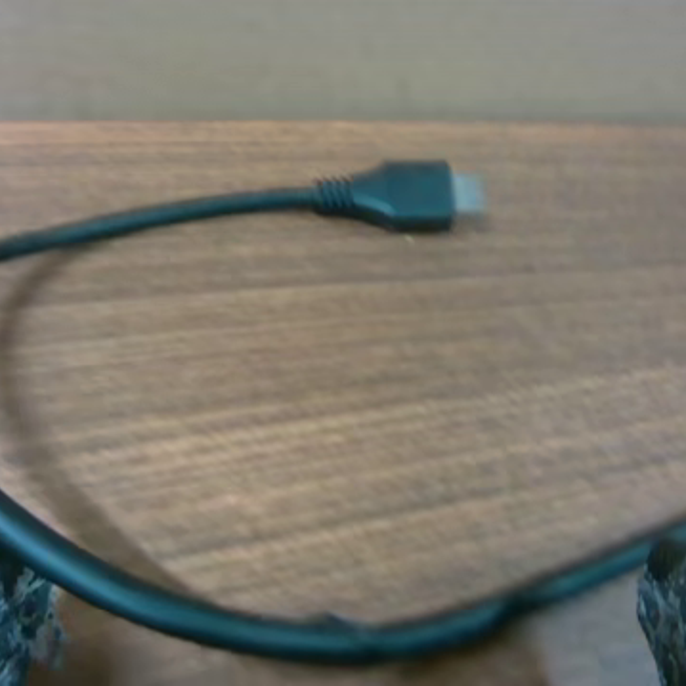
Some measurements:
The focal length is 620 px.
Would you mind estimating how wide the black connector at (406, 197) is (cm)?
About 2.2 centimeters, judging by the image.
